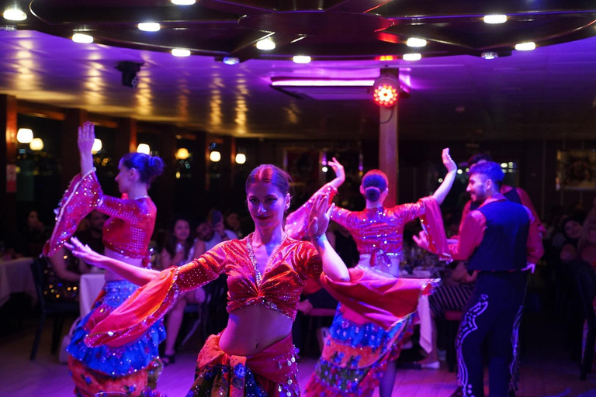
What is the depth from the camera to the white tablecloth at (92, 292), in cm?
621.9
